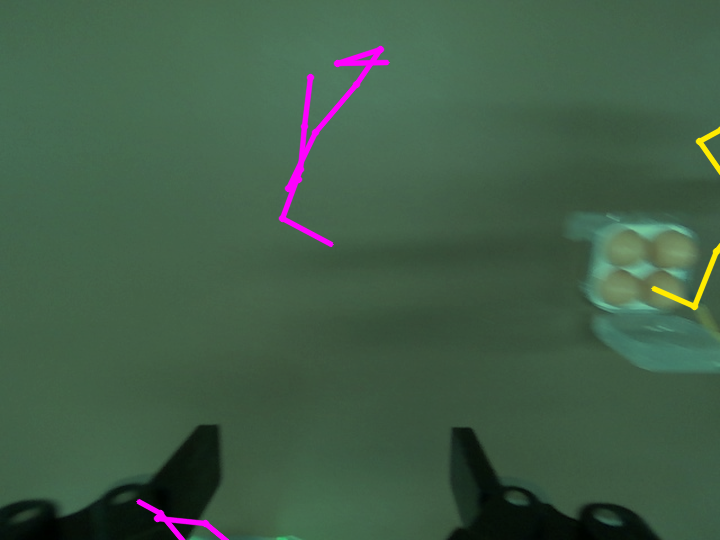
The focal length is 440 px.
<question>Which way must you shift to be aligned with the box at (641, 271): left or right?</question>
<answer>right</answer>
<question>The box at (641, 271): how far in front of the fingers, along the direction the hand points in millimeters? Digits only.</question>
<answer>312</answer>
